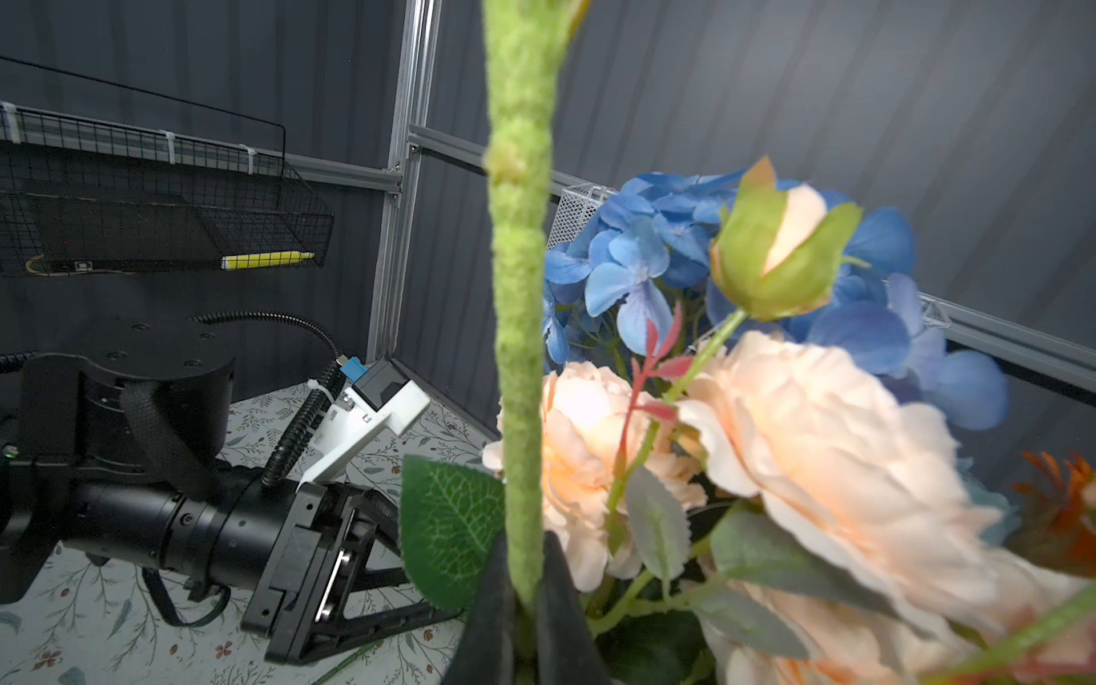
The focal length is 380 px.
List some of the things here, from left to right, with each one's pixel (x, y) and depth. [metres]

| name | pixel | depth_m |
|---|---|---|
| yellow pen | [285, 257] | 0.543 |
| peach artificial flower | [584, 407] | 0.124 |
| blue hydrangea flower | [638, 254] | 0.141 |
| peach artificial flower | [870, 484] | 0.076 |
| blue hydrangea flower | [883, 240] | 0.120 |
| blue hydrangea flower | [969, 387] | 0.118 |

